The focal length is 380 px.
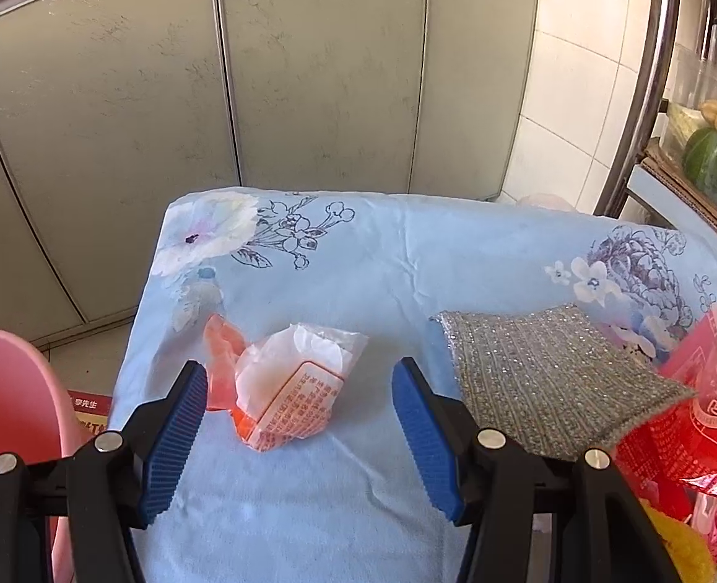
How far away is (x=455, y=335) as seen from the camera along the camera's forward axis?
0.182 meters

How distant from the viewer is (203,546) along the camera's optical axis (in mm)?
122

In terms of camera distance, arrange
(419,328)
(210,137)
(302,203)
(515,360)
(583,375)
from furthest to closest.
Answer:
1. (210,137)
2. (302,203)
3. (419,328)
4. (515,360)
5. (583,375)

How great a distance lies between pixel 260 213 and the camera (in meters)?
0.245

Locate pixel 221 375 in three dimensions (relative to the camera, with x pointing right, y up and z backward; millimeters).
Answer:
(-55, -35, -145)

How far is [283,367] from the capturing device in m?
0.145

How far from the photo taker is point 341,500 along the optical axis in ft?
0.476

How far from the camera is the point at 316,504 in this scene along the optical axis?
0.143 meters

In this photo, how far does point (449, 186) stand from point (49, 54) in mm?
926

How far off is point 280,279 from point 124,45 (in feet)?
1.539

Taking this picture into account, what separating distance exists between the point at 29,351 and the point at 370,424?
0.194 metres

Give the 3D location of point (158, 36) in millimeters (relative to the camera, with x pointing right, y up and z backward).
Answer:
(-277, 369, -404)

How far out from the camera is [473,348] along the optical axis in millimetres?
171

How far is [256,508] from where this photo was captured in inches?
5.43

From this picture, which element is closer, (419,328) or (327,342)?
(327,342)

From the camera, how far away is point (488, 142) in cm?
92.2

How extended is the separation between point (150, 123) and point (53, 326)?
487mm

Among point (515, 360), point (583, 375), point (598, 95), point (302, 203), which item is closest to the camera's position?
point (583, 375)

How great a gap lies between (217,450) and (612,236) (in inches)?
12.52

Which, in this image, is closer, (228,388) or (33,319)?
(228,388)

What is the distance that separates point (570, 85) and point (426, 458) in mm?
991

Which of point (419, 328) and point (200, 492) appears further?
point (419, 328)

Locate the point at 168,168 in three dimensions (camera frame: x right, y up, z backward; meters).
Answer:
(-0.313, 0.206, -0.556)
